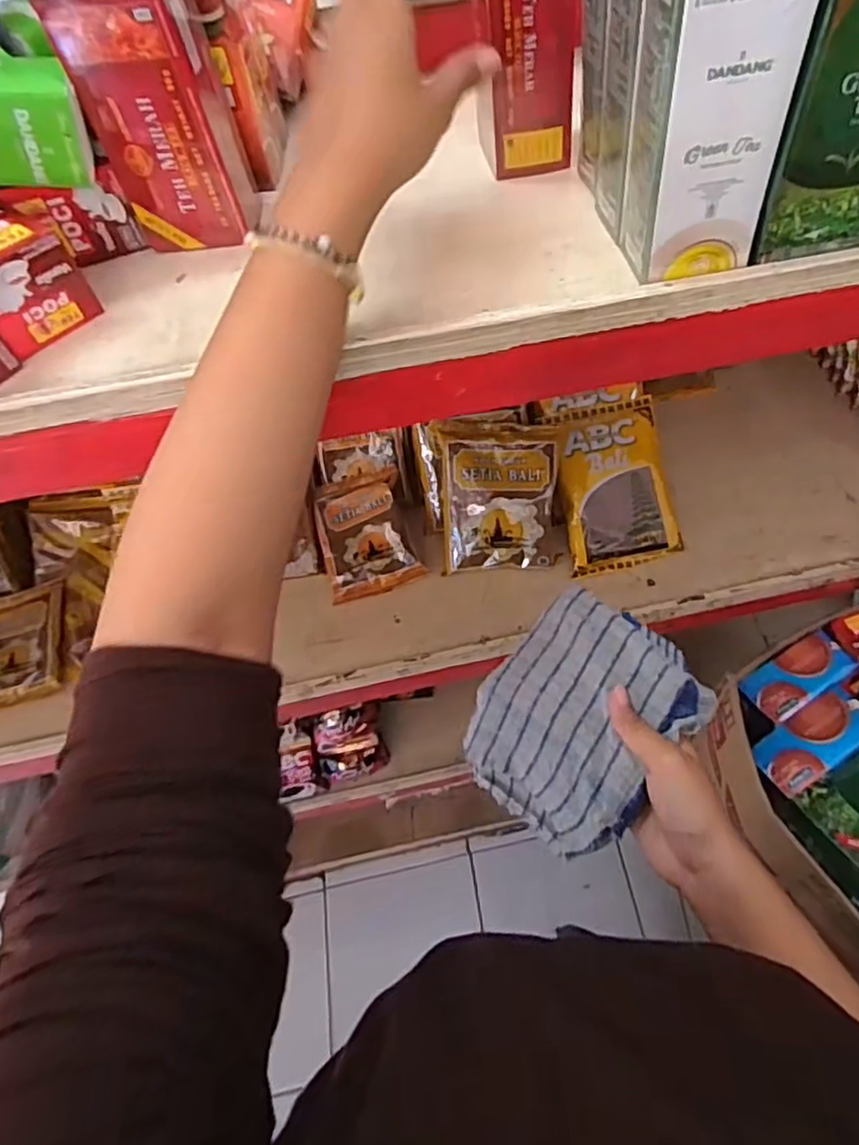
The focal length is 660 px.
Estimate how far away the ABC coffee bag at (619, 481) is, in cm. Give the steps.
Endpoints: (592, 393), (629, 567)
Real size ≈ 19.4 cm
Size in pixels = √((629 - 592)² + (567 - 393)²) = 178 px
Distance = focal length × real size / size in pixels = 660 × 19.4 / 178 = 71.9 cm
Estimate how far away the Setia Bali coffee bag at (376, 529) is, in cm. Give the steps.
Endpoints: (345, 481), (376, 595)
Real size ≈ 13.3 cm
Size in pixels = √((376 - 345)² + (595 - 481)²) = 118 px
Distance = focal length × real size / size in pixels = 660 × 13.3 / 118 = 74.4 cm
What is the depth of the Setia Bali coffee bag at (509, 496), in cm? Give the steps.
Endpoints: (500, 424), (500, 568)
Real size ≈ 15.3 cm
Size in pixels = 568 - 424 = 144 px
Distance = focal length × real size / size in pixels = 660 × 15.3 / 144 = 70.1 cm
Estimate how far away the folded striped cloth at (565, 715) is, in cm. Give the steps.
Endpoints: (660, 635), (510, 815)
Real size ≈ 16.4 cm
Size in pixels = √((660 - 510)² + (815 - 635)²) = 234 px
Distance = focal length × real size / size in pixels = 660 × 16.4 / 234 = 46.3 cm
